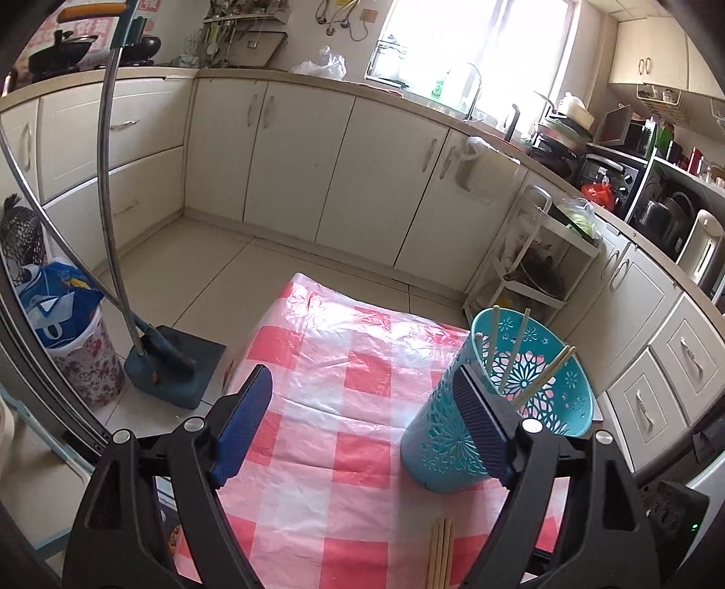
Input: Which sits closer to the camera, the spot at pixel column 227, row 86 or the spot at pixel column 421, row 60, in this frame?
Output: the spot at pixel column 227, row 86
Input: Which sits further from the lens, the spot at pixel column 442, row 387 or the spot at pixel column 380, row 284?
Output: the spot at pixel column 380, row 284
Input: Who's farther from the camera here, the spot at pixel column 577, row 284 or the spot at pixel column 266, row 219?
Output: the spot at pixel column 266, row 219
Input: From where this photo was taken, how far away is the spot at pixel column 322, row 229?
Output: ~1.209 m
Input: Please compute the straight-line distance between the spot at pixel column 380, row 284 and the spot at pixel column 322, row 229.
Output: ~0.362 m
